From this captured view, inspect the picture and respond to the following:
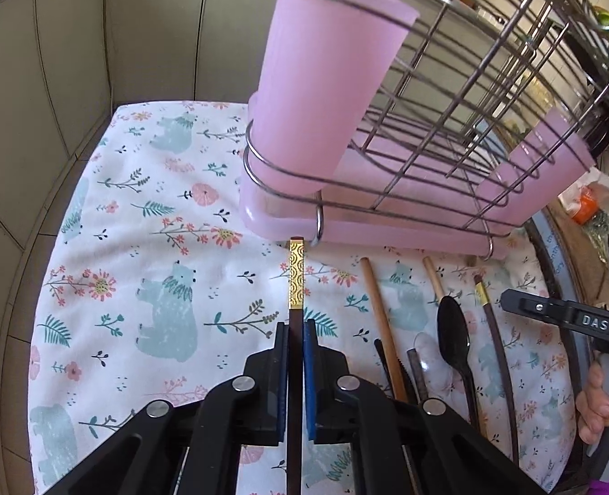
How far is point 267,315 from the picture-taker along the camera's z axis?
6.51 inches

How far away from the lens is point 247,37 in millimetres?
728

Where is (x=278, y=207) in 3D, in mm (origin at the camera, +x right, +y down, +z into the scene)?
(-16, -24, 169)

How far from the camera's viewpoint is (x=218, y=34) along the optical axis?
0.701 meters

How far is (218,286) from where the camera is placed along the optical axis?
0.168 metres

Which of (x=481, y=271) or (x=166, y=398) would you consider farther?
(x=481, y=271)

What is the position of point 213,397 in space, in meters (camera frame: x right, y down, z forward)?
(-0.026, 0.044, 0.069)

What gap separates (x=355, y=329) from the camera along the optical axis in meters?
0.175

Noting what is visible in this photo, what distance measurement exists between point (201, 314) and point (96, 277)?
76mm

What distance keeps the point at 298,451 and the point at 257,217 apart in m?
0.129

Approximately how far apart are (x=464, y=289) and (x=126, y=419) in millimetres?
272

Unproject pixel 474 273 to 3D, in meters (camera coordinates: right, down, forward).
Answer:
(0.168, 0.024, 0.238)

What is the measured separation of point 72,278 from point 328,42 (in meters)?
0.193

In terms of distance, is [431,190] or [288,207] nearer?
[288,207]

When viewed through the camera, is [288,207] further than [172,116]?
No

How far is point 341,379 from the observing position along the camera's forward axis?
0.079m

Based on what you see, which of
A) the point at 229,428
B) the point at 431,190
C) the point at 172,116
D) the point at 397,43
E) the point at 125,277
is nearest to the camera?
the point at 229,428

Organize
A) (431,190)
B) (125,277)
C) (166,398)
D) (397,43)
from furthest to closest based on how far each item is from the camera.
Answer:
(431,190) > (125,277) > (166,398) > (397,43)

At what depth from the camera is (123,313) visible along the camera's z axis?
0.137 m

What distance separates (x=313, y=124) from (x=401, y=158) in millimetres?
125

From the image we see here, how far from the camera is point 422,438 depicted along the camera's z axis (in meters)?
0.060

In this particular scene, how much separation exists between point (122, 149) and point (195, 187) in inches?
3.33

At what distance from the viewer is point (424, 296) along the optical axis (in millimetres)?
204
